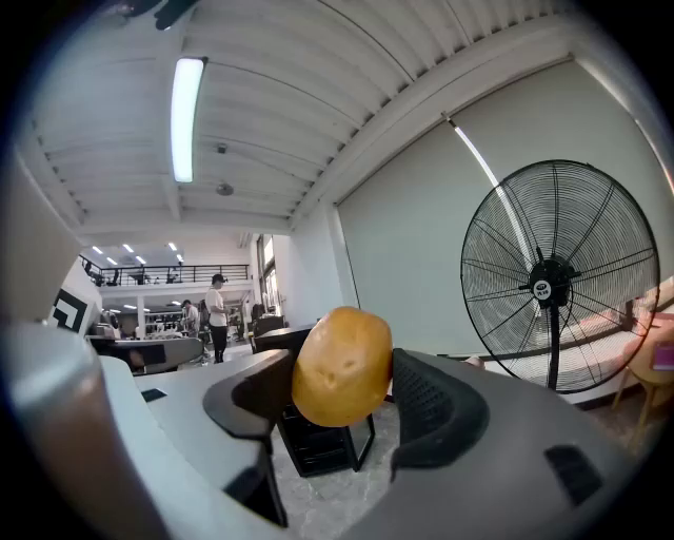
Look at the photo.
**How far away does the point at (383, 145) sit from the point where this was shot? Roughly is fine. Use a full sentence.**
The depth of the point at (383, 145) is 1.5 m.

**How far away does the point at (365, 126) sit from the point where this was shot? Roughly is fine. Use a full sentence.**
The depth of the point at (365, 126) is 1.5 m.

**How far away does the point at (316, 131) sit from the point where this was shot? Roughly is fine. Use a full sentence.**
The depth of the point at (316, 131) is 1.5 m.

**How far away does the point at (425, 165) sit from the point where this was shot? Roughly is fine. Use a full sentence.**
The depth of the point at (425, 165) is 1.3 m.

